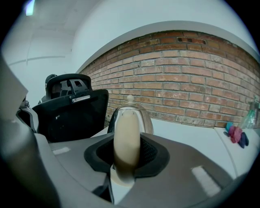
Input: distance from pixel (128,46) to pixel (72,103), in millimeters?
Output: 638 millimeters
Input: distance from pixel (180,122) to pixel (117,64), in millimeters?
Output: 784 millimeters
Input: distance from pixel (108,98) to pixel (158,113), in millimeters?
Output: 434 millimeters
Input: Tell me if pixel (180,122) is nearer to the camera than 300 millimeters. Reply YES or NO.
Output: NO
Input: Depth to pixel (128,46), please. Answer in millimeters.
Output: 465 millimeters
Input: Camera-to-pixel (72,103) range, in millimeters?
Output: 214 millimeters
Input: Estimate depth: pixel (158,113). Answer in millimeters.
Output: 466 millimeters
